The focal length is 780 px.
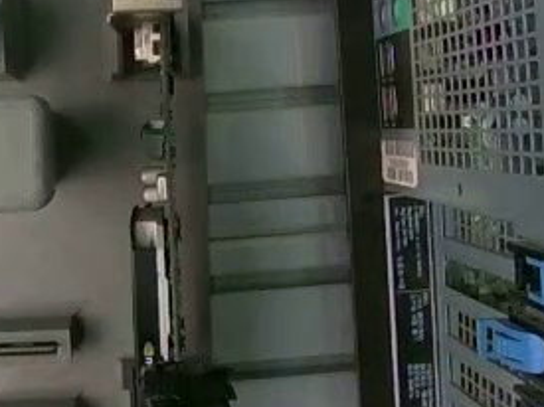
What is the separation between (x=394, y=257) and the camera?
13.17 inches

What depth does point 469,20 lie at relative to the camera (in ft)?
0.801

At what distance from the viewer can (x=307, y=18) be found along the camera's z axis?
0.336 m

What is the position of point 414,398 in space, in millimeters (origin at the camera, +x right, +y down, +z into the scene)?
(58, 81, 341)

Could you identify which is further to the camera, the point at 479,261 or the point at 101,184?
the point at 101,184

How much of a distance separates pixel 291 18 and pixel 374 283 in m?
0.117

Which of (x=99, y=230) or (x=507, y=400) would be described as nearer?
(x=507, y=400)

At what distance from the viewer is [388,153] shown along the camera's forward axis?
322mm

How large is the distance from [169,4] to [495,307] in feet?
0.528

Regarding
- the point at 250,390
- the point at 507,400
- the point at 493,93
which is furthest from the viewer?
the point at 250,390

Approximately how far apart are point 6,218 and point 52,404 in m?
0.080

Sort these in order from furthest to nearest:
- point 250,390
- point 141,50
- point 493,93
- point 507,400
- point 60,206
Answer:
point 250,390 → point 60,206 → point 507,400 → point 141,50 → point 493,93

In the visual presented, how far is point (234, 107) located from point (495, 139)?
12.9 cm

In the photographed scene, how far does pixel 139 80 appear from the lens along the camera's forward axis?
31.2cm

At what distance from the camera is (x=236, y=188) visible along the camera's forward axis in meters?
0.339

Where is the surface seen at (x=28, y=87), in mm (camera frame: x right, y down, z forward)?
(-102, -49, 314)

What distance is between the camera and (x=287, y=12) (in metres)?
0.334

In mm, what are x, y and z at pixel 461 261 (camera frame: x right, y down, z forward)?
(71, 22, 316)

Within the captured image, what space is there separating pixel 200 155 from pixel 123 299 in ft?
0.230

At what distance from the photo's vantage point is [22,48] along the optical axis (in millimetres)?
306

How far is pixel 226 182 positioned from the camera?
0.338m

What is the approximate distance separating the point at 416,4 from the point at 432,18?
0.57 inches
